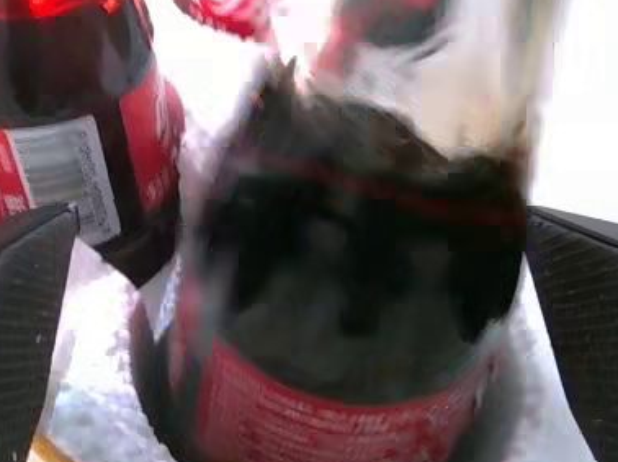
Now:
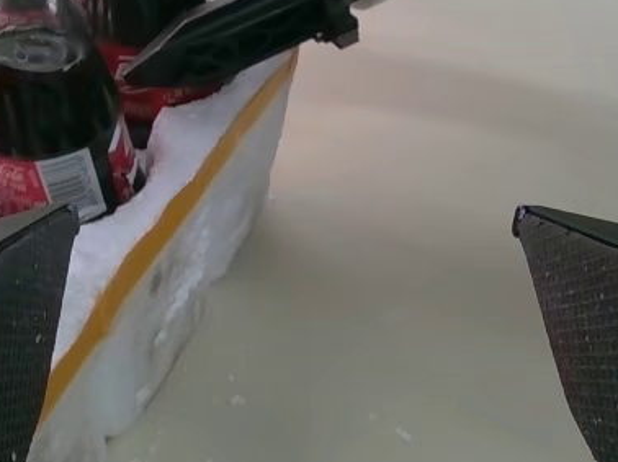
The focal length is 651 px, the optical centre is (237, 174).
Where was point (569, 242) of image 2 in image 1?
on the gripper
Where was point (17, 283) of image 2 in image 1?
on the gripper
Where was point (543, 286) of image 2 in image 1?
on the gripper
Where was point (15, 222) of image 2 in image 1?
on the gripper
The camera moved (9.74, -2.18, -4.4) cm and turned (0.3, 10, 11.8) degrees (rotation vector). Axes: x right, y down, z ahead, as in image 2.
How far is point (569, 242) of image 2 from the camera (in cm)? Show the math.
Same point in image 1: it moves with the camera, so can't triangulate
Depth by eye ≈ 8.8 cm
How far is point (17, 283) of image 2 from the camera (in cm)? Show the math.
Same point in image 1: it moves with the camera, so can't triangulate
Depth by eye ≈ 7.8 cm
